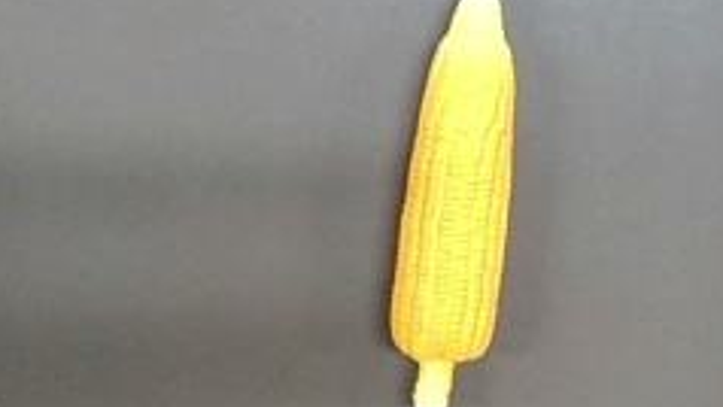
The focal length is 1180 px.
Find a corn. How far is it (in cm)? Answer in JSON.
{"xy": [457, 183], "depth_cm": 53.5}
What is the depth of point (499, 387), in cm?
60.0
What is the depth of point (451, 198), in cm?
53.8
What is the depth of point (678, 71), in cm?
57.8
